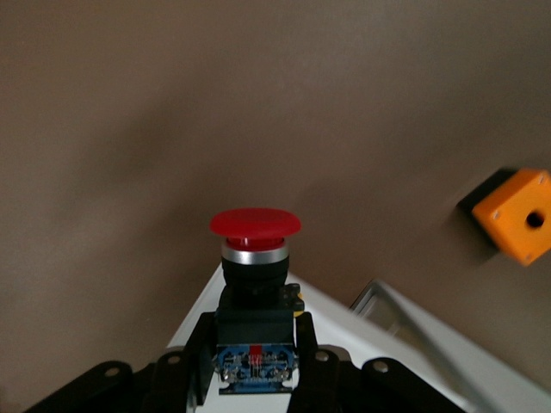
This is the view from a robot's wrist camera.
The button near [255, 285] appears at a camera distance of 14 cm.
The spot at pixel [343, 354] appears at a camera distance of 13 cm.
The spot at pixel [321, 359] appears at a camera distance of 11 cm.
The spot at pixel [430, 285] appears at a camera distance of 43 cm.
The spot at pixel [487, 228] appears at a camera distance of 37 cm.
The spot at pixel [501, 281] appears at a camera distance of 44 cm.
